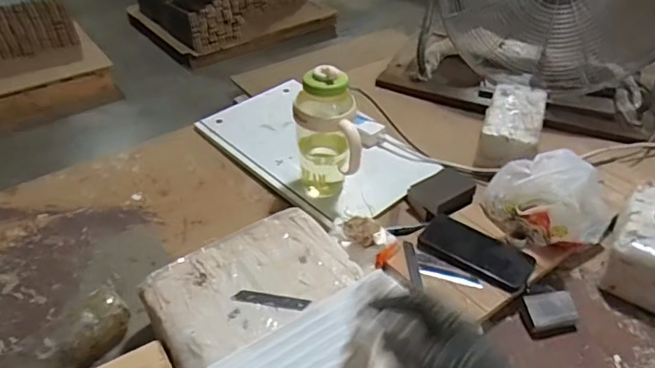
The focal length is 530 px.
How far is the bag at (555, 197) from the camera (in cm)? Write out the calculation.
Edge pixels: (479, 204), (609, 204)
Actual size across the view: about 21.4 cm
Apparent size = 609 - 479 = 130 px
Depth = focal length * actual size / apparent size = 530 * 21.4 / 130 = 87.2 cm
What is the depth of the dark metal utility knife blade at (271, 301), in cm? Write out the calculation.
Edge pixels: (234, 294), (307, 306)
Actual size across the view: about 9.6 cm
Apparent size = sqrt((307 - 234)^2 + (306 - 294)^2) = 74 px
Depth = focal length * actual size / apparent size = 530 * 9.6 / 74 = 68.8 cm
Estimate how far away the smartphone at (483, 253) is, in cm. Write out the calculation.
Edge pixels: (425, 227), (529, 277)
Actual size across the view: about 18.0 cm
Apparent size = sqrt((529 - 425)^2 + (277 - 227)^2) = 115 px
Depth = focal length * actual size / apparent size = 530 * 18.0 / 115 = 83.0 cm
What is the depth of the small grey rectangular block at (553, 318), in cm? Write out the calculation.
Edge pixels: (520, 316), (579, 316)
Actual size across the view: about 8.5 cm
Apparent size = 579 - 520 = 59 px
Depth = focal length * actual size / apparent size = 530 * 8.5 / 59 = 76.4 cm
